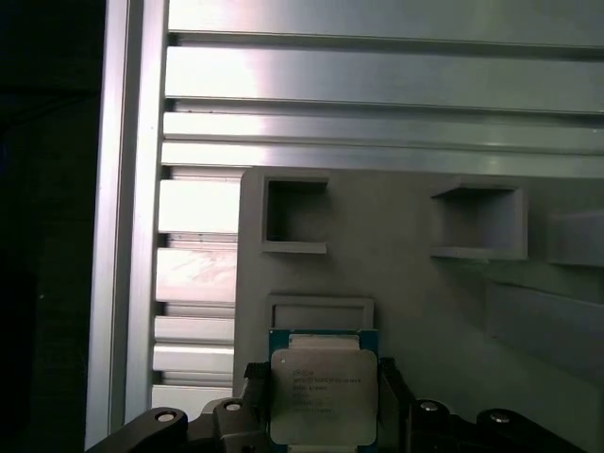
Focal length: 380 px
<question>The fixture near (425, 302) — depth?</question>
<answer>The photo places the fixture near (425, 302) at a depth of 8.3 in.</answer>
<question>how far is it the fixture near (425, 302) to the spot at (588, 334)</question>
<answer>In the real scene, the fixture near (425, 302) and the spot at (588, 334) are separated by 3.2 in, point to point.</answer>
<question>the depth at the spot at (32, 361)?</question>
<answer>By my estimate, the spot at (32, 361) is 41.3 in from the camera.</answer>
<question>how far the cpu near (323, 391) from the spot at (375, 430)</question>
<answer>The distance of the cpu near (323, 391) from the spot at (375, 430) is about 1.0 in.</answer>
<question>Please report the distance between the lens and the cpu near (323, 391).</question>
<answer>The cpu near (323, 391) lies at roughly 5.8 in from the camera.</answer>
<question>Checking: how far is the spot at (212, 284) from my camera right now?</question>
<answer>Along the camera's viewing axis, the spot at (212, 284) is 8.6 in out.</answer>
<question>Work out whether the spot at (506, 214) or the spot at (375, 430) is the more distant one.</question>
<answer>Checking the spot at (506, 214) against the spot at (375, 430), the farther from the camera turns out to be the spot at (506, 214).</answer>
<question>What's the as-the-crow-flies distance from the spot at (32, 361) to the spot at (511, 369)?</question>
<answer>Measured point to point, the spot at (32, 361) and the spot at (511, 369) are 49.2 in apart.</answer>
